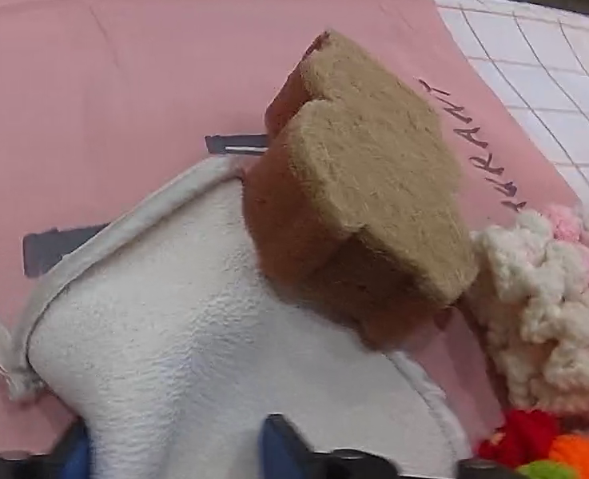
I'd like to know the distance between the white cloth mitt at (185, 348) and the brown bear-shaped sponge at (369, 188). 7.1cm.
From where this photo was taken, how far away is the brown bear-shaped sponge at (369, 188)? 17.2cm.
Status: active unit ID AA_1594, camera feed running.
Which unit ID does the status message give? The status message gives the unit ID AA_1594.
Depth reading at the pink mat at (121, 76)? 27.4cm.
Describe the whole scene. A brown and tan sponge-like block with a wavy outline sits partly on a white cloth item with a piped edge. Both are on a pink sheet with dark marks and handwritten letters, and a white grid-patterned surface shows at the top right. Fluffy cream, pink and brightly coloured yarn-like items are at the right, and blurry dark gripper parts show along the bottom.
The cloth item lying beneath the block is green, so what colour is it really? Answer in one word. White
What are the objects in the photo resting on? They are resting on a pink sheet with dark markings on it.
